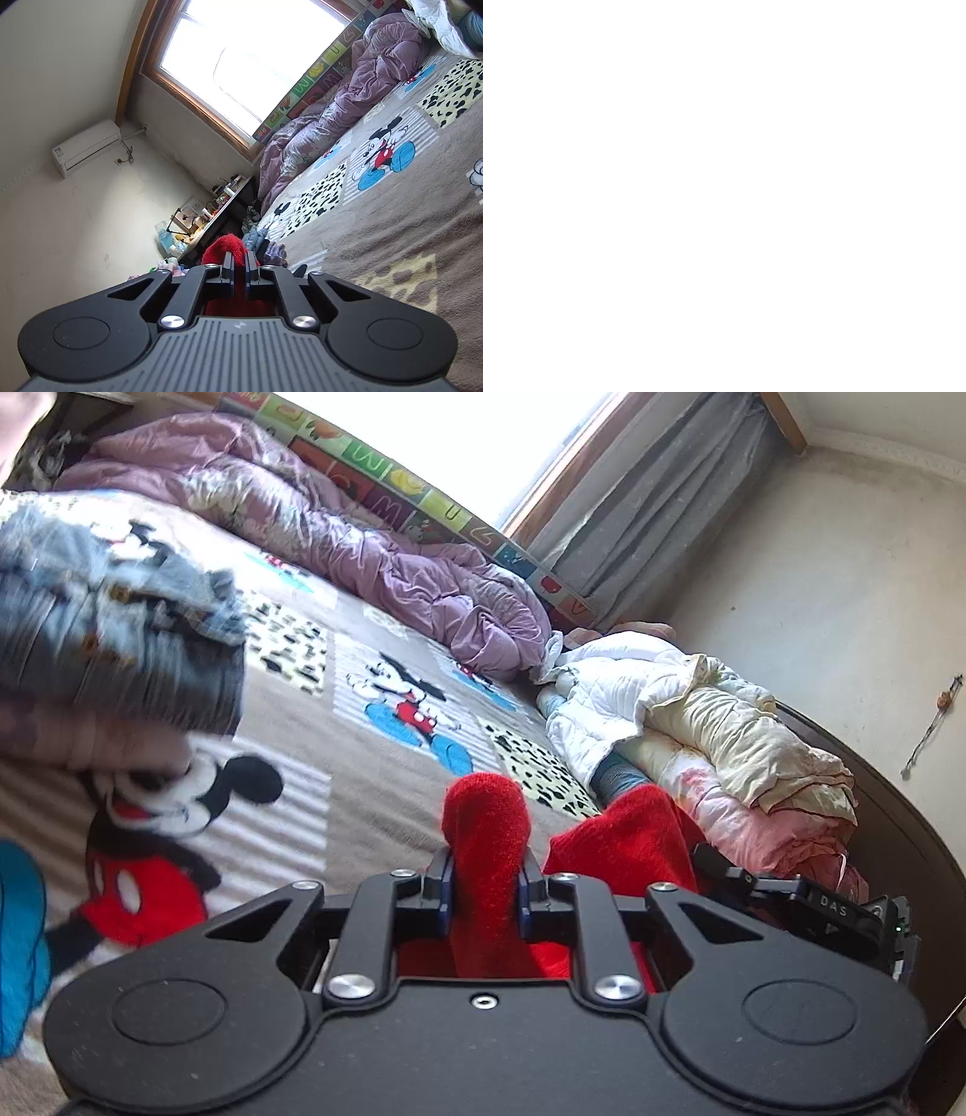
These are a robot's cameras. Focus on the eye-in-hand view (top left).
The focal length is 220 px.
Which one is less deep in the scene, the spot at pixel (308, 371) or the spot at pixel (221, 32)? the spot at pixel (308, 371)
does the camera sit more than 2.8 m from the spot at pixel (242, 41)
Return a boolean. false
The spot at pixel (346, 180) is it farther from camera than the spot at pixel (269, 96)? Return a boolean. false
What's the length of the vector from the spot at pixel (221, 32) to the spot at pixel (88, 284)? approximately 2.3 m
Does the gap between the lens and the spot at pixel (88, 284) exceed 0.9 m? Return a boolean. true
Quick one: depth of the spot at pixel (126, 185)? approximately 2.1 m
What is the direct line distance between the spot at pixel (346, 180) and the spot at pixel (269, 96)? approximately 1.3 m
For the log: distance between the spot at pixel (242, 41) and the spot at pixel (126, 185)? approximately 1.7 m
